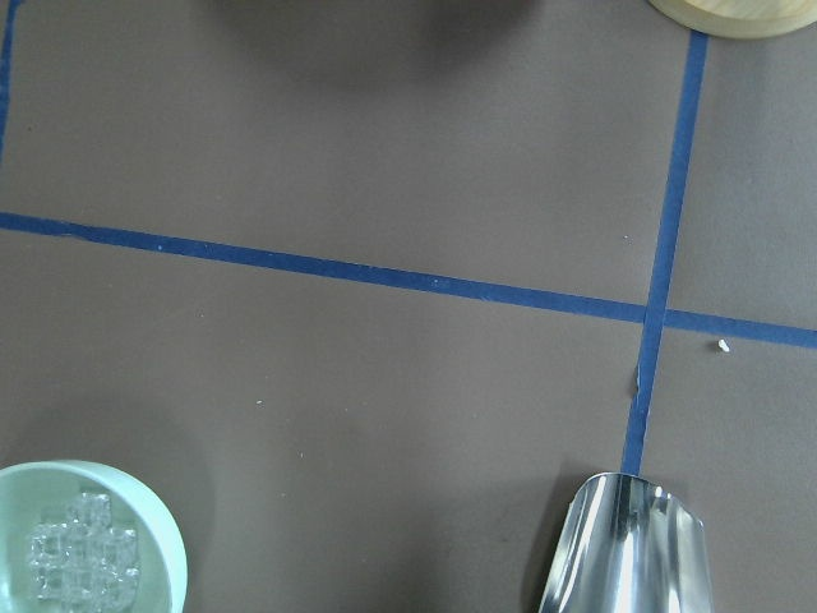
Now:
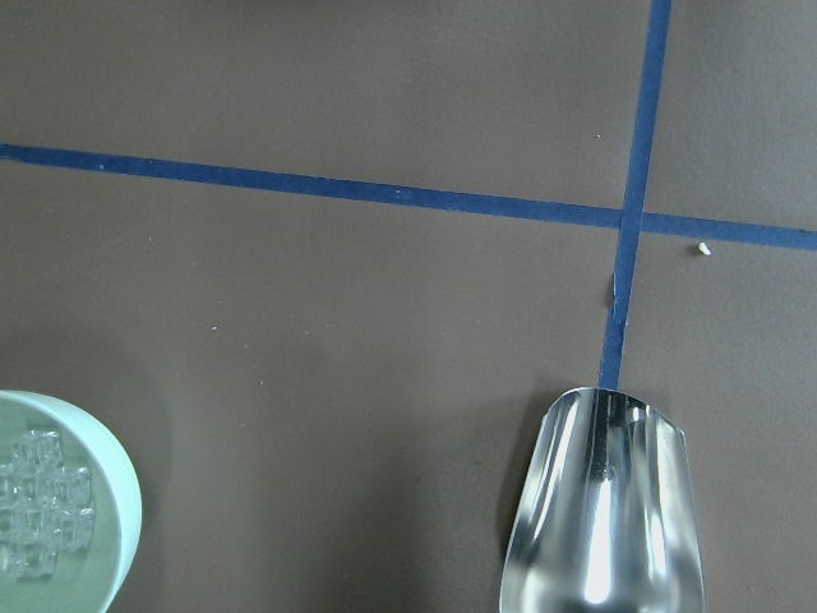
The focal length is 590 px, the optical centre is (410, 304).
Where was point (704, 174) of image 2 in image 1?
[724, 275]
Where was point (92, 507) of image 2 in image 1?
[137, 568]
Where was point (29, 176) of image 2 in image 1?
[93, 254]
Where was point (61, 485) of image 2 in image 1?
[111, 548]
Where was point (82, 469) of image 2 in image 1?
[129, 531]
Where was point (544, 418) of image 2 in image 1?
[572, 500]
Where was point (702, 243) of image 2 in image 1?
[722, 340]
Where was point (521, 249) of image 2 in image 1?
[550, 339]
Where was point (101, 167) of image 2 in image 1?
[160, 248]
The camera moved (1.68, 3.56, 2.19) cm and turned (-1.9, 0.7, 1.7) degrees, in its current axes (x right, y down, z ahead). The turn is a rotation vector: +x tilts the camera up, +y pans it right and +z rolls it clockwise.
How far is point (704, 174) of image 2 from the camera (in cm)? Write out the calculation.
In image 1: (724, 275)
Lens distortion: small
Corrected for the turn = (724, 275) rotated by (1.9, -0.7, -1.7) degrees = (714, 246)
Parallax in y = 246 - 174 = 72 px
Pixels from centre = 246 - 304 = -58 px
Depth = (focal length * move down - pixels from centre * move ahead) / parallax = (590 * 3.56 - (-58) * 2.19) / 72 = (2100.4 - (-127.02)) / 72 = 2227.42 / 72 = 30.9 cm
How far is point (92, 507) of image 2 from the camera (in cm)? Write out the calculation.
In image 1: (137, 568)
Lens distortion: small
Corrected for the turn = (137, 568) rotated by (1.9, -0.7, -1.7) degrees = (140, 554)
Parallax in x = 140 - 92 = 48 px
Pixels from centre = 140 - 410 = -270 px
Depth = (focal length * move right - pixels from centre * move ahead) / parallax = (590 * 1.68 - (-270) * 2.19) / 48 = (991.2 - (-591.3)) / 48 = 1582.5 / 48 = 33.0 cm
